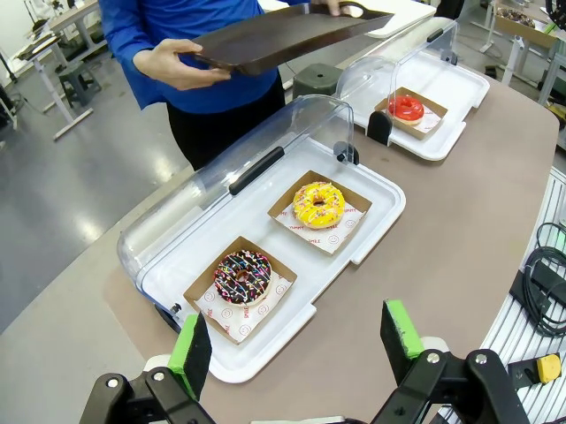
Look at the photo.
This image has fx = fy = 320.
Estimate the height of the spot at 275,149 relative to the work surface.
Its height is 7.9 in.
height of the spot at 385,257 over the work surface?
Its height is 0.0 in.
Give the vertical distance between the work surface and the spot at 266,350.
Its height is 0.9 in.
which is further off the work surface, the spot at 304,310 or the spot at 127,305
It's the spot at 304,310.
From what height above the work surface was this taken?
It's 19.5 in up.
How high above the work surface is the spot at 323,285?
It's 1.0 in up.
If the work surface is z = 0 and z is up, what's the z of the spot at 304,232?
Its height is 0.9 in.
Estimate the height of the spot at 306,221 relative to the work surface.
It's 1.3 in up.
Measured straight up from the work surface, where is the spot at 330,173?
Its height is 0.7 in.
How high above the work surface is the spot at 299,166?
Its height is 0.7 in.
